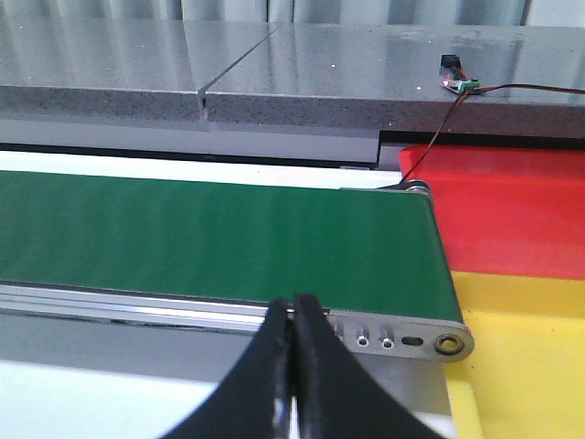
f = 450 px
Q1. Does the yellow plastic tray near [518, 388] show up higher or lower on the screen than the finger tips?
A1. lower

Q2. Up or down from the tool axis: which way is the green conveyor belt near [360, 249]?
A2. down

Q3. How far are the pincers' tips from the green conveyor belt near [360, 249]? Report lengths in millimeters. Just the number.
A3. 200

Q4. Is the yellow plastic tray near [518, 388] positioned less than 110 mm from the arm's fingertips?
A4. no

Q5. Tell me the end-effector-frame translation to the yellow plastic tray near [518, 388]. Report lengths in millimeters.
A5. 143 to the right; 140 down; 136 forward

